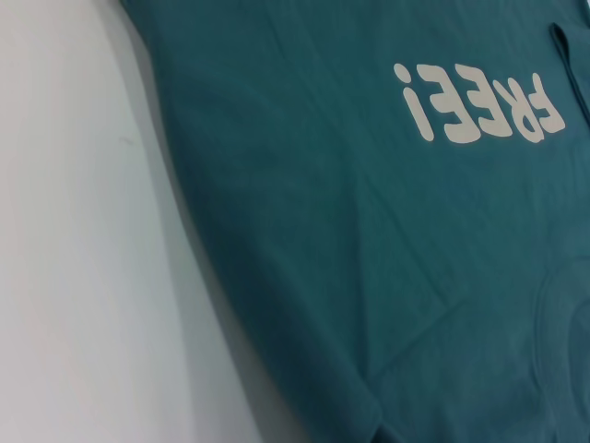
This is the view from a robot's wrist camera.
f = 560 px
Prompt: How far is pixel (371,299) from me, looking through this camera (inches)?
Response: 8.9 inches, roughly.

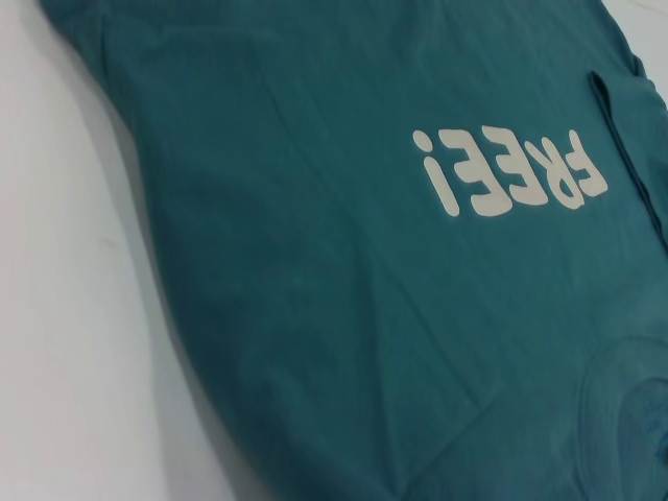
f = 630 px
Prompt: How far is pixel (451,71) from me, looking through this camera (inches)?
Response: 14.6 inches, roughly.

